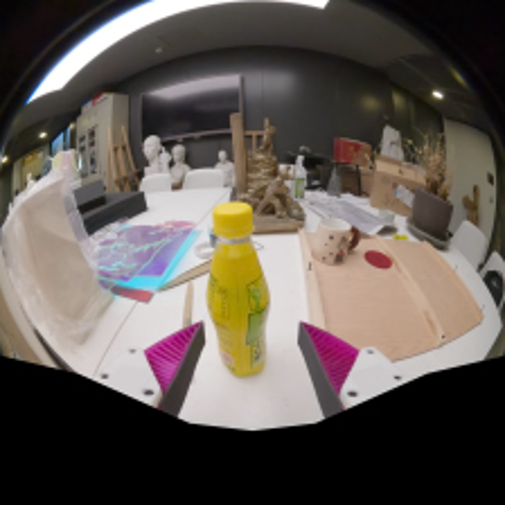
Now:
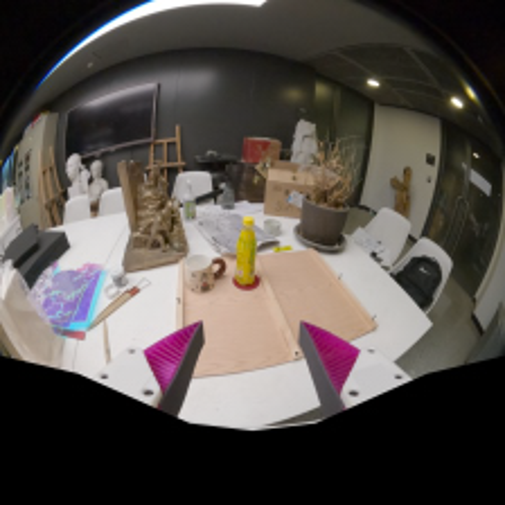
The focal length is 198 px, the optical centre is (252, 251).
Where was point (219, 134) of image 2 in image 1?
[309, 132]
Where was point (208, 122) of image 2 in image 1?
[297, 120]
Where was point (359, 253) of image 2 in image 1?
[459, 255]
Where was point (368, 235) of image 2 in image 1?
[452, 248]
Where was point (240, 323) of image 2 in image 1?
[384, 302]
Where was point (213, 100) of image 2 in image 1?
[300, 98]
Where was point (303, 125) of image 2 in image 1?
[389, 131]
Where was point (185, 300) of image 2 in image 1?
[317, 270]
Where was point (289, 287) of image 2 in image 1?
[419, 272]
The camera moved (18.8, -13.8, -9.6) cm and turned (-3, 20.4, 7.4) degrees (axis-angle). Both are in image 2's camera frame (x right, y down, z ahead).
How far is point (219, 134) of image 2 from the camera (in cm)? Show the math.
Same point in image 1: (309, 132)
Lens distortion: too large to triangulate
Depth: about 225.4 cm
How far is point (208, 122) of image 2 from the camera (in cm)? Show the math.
Same point in image 1: (297, 120)
Lens distortion: too large to triangulate
Depth: about 212.1 cm
